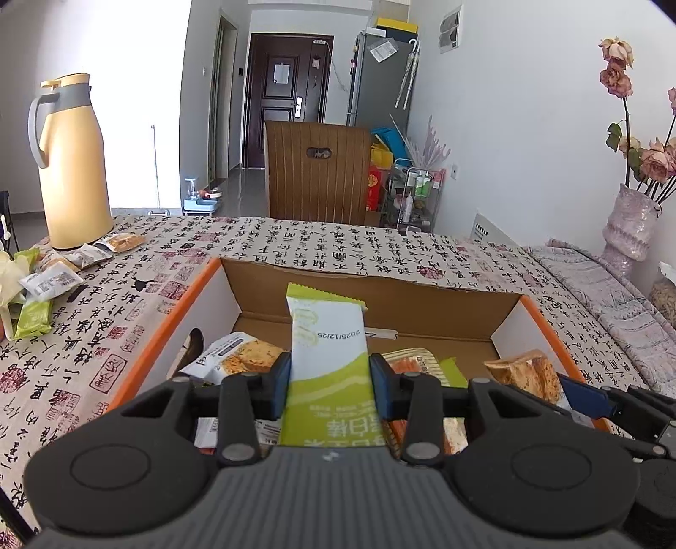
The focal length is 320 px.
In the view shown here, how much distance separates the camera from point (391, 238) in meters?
0.570

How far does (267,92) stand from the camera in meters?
3.862

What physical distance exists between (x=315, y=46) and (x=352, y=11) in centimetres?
76.6

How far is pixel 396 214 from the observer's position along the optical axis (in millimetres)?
2059

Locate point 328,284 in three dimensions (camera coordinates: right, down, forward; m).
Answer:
(-0.004, 0.002, 0.303)

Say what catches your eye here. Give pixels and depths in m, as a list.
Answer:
- brown chair (317, 173): 1.053 m
- yellow thermos jug (72, 164): 0.359 m
- open cardboard box (372, 287): 0.301 m
- table (338, 240): 0.534 m

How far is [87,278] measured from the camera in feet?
1.143

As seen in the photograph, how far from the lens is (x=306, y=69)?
372.2 centimetres

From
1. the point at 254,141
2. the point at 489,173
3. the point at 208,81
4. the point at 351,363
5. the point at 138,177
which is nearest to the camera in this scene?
the point at 351,363

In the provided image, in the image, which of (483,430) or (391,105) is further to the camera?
(391,105)

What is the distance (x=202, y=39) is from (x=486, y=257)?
9.863ft

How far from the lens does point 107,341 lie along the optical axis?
0.861 ft

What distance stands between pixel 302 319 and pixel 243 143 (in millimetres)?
4626

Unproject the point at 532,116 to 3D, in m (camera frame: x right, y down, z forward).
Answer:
(0.808, -0.667, 0.950)

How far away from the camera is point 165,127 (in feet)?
6.915

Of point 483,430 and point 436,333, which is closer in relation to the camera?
point 483,430

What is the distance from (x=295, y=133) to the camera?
0.991m

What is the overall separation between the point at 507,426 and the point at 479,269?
492 millimetres
